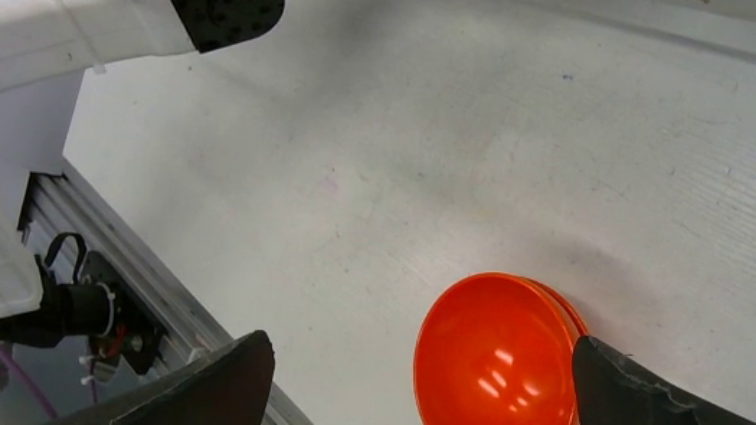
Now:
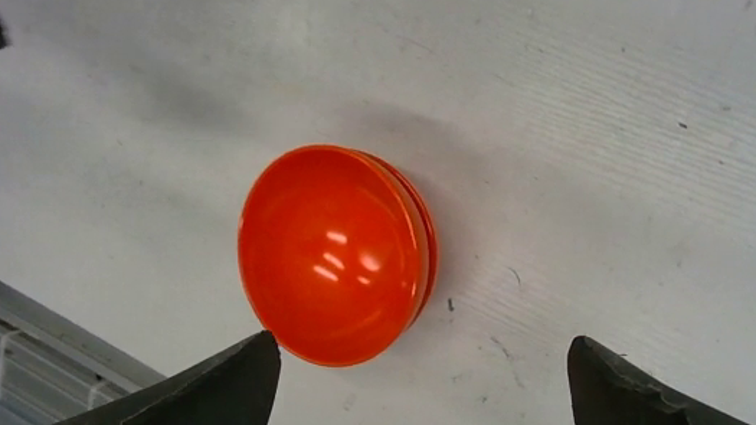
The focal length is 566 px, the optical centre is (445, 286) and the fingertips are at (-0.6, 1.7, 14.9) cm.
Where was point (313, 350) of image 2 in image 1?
out of view
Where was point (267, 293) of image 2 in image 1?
[434, 399]
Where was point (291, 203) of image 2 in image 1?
[467, 321]
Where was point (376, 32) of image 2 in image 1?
[572, 172]
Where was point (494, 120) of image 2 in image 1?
[675, 267]
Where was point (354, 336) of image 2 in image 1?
out of view
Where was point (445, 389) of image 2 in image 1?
out of view
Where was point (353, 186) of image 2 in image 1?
[525, 313]
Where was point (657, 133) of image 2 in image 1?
out of view
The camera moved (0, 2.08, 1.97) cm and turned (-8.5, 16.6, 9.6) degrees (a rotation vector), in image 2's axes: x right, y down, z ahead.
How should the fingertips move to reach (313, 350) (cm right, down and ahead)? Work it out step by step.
Match in image 1: out of view, so can't triangulate
Estimated depth: about 30.1 cm
Right of the camera = (x - centre x) * depth / focal length = (313 - 445) * 30.1 / 566 = -7.0 cm
Down from the camera = (y - centre y) * depth / focal length = (350 - 286) * 30.1 / 566 = 3.4 cm
Offset = (right, down, depth) - fingertips = (-7.0, 3.4, 30.1) - (-0.6, 1.7, 14.9) = (-6.4, 1.7, 15.2) cm
Between the fingers? no
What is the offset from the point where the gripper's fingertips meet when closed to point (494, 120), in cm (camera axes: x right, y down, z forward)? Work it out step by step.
Match in image 1: (675, 267)
Lens distortion: small
With the camera's turn undone = (675, 267) rotated by (8.5, -16.6, -9.6) degrees = (490, 163)
Shift in y = 163 - 120 = 43 px
Pixels from centre = 163 - 286 = -123 px
Depth = (focal length * move down - pixels from centre * move ahead) / shift = (566 * 2.08 - (-123) * 1.97) / 43 = (1177.28 - (-242.31)) / 43 = 1419.59 / 43 = 33.0 cm
Right of the camera = (x - centre x) * depth / focal length = (494 - 445) * 33.0 / 566 = 2.9 cm
Down from the camera = (y - centre y) * depth / focal length = (120 - 286) * 33.0 / 566 = -9.7 cm
Offset = (right, down, depth) - fingertips = (2.9, -9.7, 33.0) - (-0.6, 1.7, 14.9) = (3.5, -11.4, 18.1) cm
Between the fingers? no
